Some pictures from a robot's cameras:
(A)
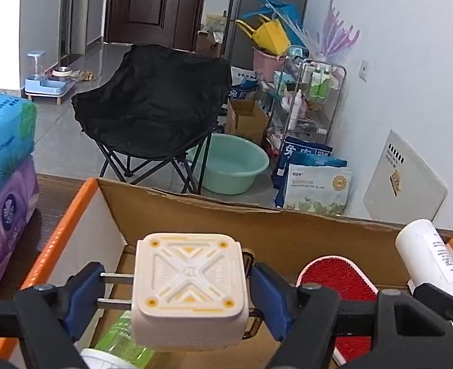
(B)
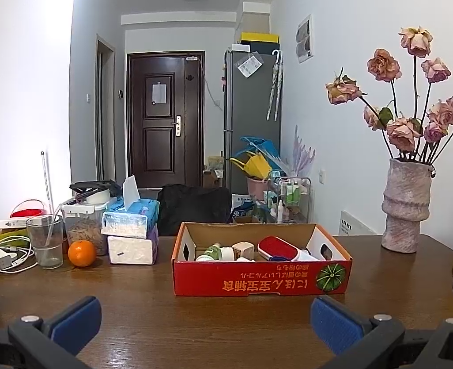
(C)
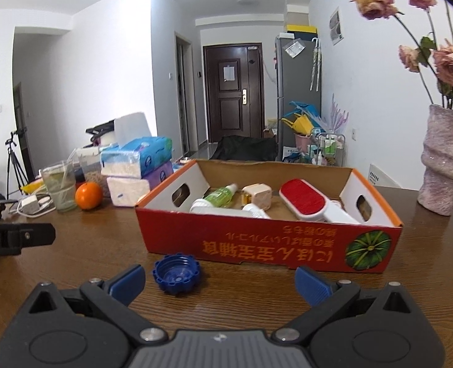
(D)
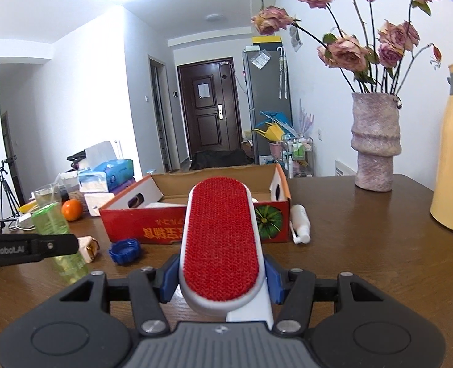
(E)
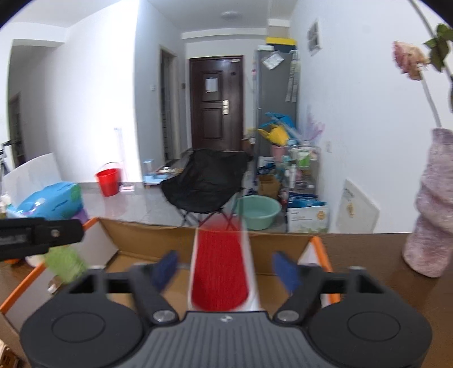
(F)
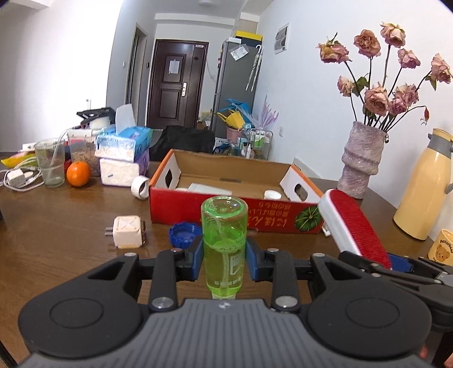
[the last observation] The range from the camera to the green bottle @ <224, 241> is 0.12 m.
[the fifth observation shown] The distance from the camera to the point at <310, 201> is 1.58 m.
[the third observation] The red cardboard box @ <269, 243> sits 0.24 m from the camera.
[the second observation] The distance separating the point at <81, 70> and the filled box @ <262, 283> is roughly 3.07 m.
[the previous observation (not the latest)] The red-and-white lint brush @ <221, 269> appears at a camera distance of 0.12 m.
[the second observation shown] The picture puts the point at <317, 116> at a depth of 2.23 m.
